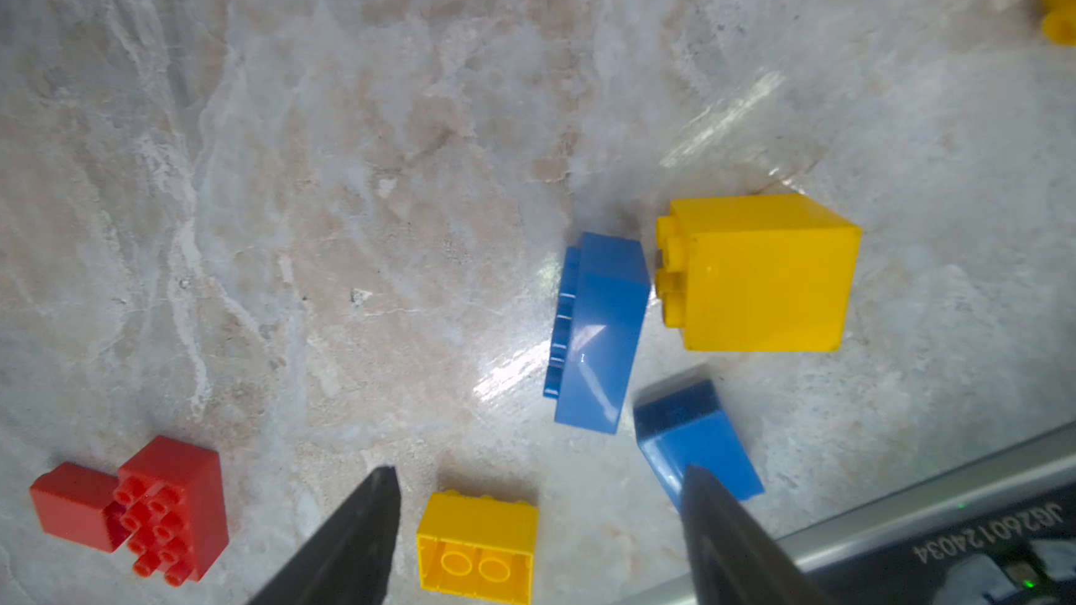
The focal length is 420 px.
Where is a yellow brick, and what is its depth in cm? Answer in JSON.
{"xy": [476, 547], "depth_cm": 17.5}
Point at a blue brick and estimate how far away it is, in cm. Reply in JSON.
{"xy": [594, 332], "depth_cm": 11.5}
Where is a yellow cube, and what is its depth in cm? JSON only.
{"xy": [761, 273], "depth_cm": 10.3}
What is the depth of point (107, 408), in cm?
19.8
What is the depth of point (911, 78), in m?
0.11
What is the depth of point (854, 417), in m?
0.15
